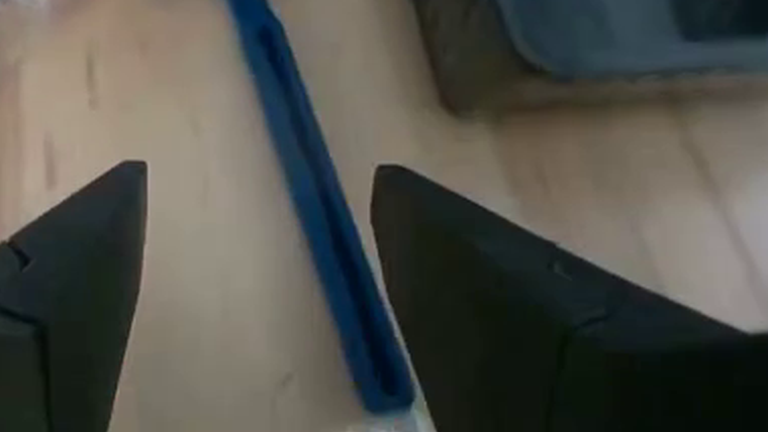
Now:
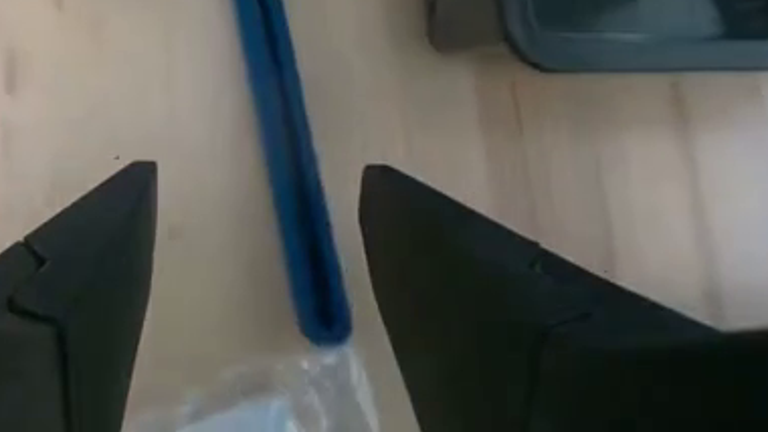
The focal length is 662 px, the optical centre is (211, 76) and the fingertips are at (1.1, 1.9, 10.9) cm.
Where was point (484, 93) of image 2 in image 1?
[505, 156]
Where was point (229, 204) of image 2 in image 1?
[270, 278]
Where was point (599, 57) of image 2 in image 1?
[597, 58]
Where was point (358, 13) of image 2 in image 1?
[372, 88]
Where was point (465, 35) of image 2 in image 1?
[472, 83]
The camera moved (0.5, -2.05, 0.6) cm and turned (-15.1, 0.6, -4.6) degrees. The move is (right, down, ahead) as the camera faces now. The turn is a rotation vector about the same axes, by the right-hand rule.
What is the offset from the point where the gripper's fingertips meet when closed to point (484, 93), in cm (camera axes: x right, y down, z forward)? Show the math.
Same point in image 1: (505, 156)
Lens distortion: small
Corrected for the turn = (505, 156) rotated by (15.1, -0.6, 4.6) degrees = (496, 4)
Parallax in y = 4 - 93 = -89 px
Pixels from centre = 4 - 76 = -72 px
Depth = (focal length · move down - pixels from centre · move ahead) / parallax = (662 · (-2.05) - (-72) · 0.6) / (-89) = (-1357.1 - (-43.2)) / (-89) = -1313.9 / (-89) = 14.8 cm
Right of the camera = (x - centre x) · depth / focal length = (484 - 211) · 14.8 / 662 = 6.1 cm
Down from the camera = (y - centre y) · depth / focal length = (93 - 76) · 14.8 / 662 = 0.4 cm
From the fingertips = (right, down, depth) - fingertips = (6.1, 0.4, 14.8) - (1.1, 1.9, 10.9) = (5.0, -1.5, 3.9) cm
Is that point where the fingertips would close? no
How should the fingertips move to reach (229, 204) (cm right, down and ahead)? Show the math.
Same point in image 1: (270, 278)
Lens distortion: small
Corrected for the turn = (270, 278) rotated by (15.1, -0.6, 4.6) degrees = (252, 101)
Parallax in y = 101 - 204 = -103 px
Pixels from centre = 101 - 76 = 25 px
Depth = (focal length · move down - pixels from centre · move ahead) / parallax = (662 · (-2.05) - 25 · 0.6) / (-103) = (-1357.1 - 15) / (-103) = -1372.1 / (-103) = 13.3 cm
Right of the camera = (x - centre x) · depth / focal length = (229 - 211) · 13.3 / 662 = 0.4 cm
Down from the camera = (y - centre y) · depth / focal length = (204 - 76) · 13.3 / 662 = 2.6 cm
From the fingertips = (right, down, depth) - fingertips = (0.4, 2.6, 13.3) - (1.1, 1.9, 10.9) = (-0.7, 0.7, 2.4) cm
Is that point where the fingertips would close? no
